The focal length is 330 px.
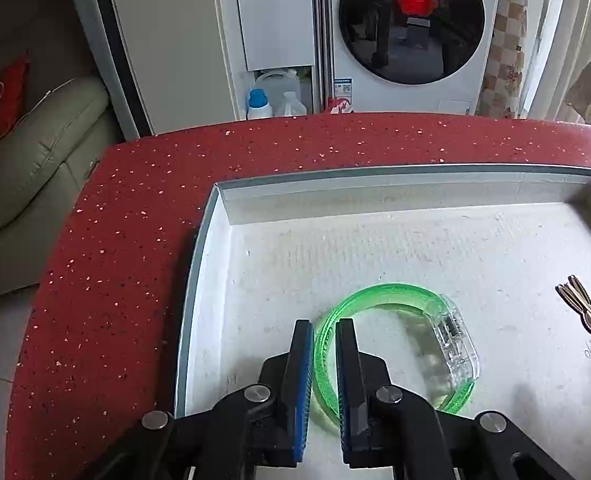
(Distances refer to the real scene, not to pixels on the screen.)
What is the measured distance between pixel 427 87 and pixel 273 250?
1.117 meters

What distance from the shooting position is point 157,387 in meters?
0.154

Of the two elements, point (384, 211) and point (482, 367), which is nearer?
point (482, 367)

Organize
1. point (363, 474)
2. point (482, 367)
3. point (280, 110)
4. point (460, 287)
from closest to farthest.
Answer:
point (363, 474)
point (482, 367)
point (460, 287)
point (280, 110)

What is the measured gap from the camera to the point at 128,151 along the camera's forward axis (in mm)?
302

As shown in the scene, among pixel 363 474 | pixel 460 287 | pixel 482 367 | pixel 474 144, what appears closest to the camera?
pixel 363 474

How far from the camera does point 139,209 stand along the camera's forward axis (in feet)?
0.800

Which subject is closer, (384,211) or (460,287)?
(460,287)

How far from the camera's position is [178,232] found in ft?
0.731

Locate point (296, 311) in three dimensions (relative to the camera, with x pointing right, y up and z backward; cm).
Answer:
(0.0, -3.7, -17.2)

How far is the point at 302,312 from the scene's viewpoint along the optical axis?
170mm

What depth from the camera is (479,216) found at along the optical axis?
19.9 centimetres

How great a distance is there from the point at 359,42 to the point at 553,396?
1083 millimetres

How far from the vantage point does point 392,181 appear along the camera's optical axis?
0.192 m

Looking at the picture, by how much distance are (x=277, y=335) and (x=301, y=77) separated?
1105 mm

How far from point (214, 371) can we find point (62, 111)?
77.4cm

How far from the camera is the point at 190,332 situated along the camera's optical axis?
5.39 inches

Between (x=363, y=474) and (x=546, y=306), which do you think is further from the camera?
(x=546, y=306)

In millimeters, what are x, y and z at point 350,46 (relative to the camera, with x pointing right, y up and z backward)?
(166, 629, -935)

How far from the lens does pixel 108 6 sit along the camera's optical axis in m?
0.568

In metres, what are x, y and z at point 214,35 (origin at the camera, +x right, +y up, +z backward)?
(-0.204, 0.483, -0.668)

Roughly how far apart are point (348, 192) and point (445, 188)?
2.50 inches
